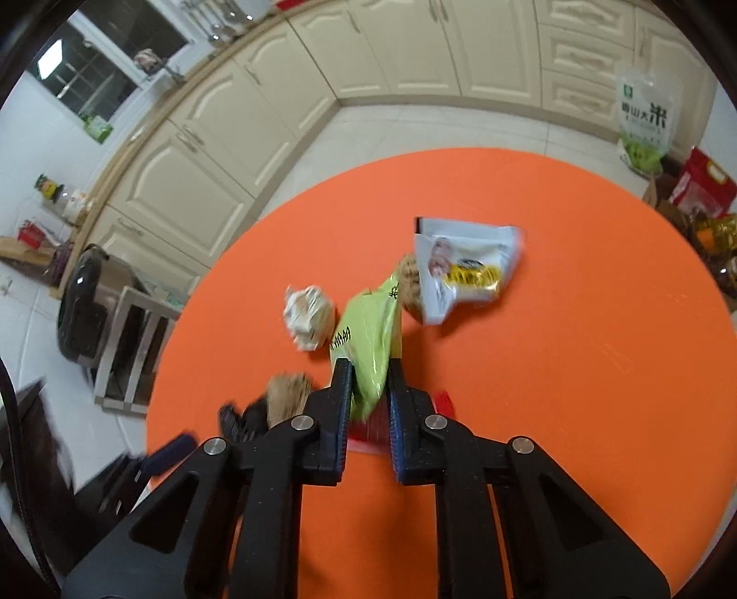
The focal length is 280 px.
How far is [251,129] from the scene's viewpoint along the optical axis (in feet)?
3.920

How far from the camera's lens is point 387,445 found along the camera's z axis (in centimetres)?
13.7

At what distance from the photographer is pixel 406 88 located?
1251mm

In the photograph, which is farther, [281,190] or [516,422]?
[281,190]

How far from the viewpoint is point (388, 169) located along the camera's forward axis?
0.209 meters

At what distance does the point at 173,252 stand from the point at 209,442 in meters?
1.336

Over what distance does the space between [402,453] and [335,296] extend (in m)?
0.125

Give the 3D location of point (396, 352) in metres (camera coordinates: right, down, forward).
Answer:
(0.013, 0.023, 0.118)

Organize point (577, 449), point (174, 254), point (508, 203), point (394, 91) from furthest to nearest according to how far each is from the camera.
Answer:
1. point (394, 91)
2. point (174, 254)
3. point (508, 203)
4. point (577, 449)

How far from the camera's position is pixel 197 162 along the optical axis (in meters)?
1.029

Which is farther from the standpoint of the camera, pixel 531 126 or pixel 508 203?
pixel 531 126

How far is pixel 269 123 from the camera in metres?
1.257

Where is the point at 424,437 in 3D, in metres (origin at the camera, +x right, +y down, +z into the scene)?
(0.018, 0.041, 0.076)

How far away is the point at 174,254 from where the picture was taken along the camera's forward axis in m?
1.089

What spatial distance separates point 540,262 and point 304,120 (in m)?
1.713

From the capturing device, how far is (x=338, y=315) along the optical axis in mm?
178

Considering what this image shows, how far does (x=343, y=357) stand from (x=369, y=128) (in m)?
1.588

